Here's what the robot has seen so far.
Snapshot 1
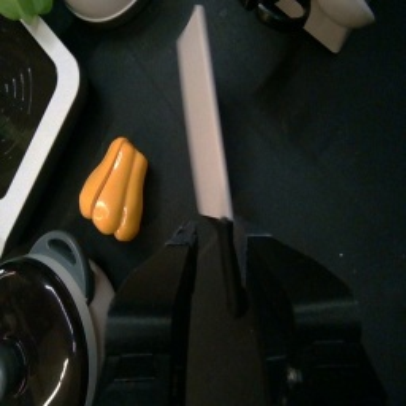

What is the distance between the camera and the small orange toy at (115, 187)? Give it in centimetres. 18.4 cm
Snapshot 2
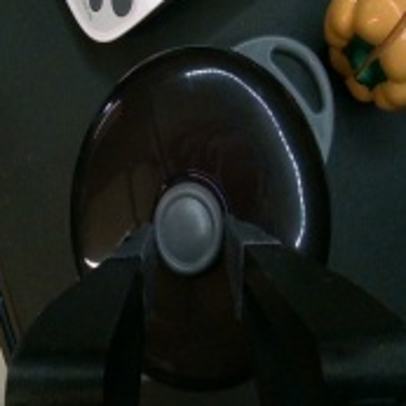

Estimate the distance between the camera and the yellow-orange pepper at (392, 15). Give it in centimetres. 16.4 cm
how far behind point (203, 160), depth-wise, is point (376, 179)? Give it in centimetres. 6.5 cm
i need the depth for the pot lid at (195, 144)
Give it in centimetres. 14.5 cm
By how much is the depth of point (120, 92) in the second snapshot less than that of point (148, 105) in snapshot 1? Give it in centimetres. 7.2 cm
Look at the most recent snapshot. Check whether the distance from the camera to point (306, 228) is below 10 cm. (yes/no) no
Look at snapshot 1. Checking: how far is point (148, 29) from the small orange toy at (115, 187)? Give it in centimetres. 11.4 cm
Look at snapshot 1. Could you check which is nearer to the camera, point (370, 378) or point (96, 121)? point (370, 378)
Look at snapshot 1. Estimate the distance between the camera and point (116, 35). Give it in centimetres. 22.9 cm
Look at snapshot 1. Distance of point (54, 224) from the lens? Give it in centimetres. 25.0 cm
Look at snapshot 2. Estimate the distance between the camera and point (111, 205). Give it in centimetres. 15.1 cm
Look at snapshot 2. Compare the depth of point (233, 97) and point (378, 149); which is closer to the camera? point (233, 97)
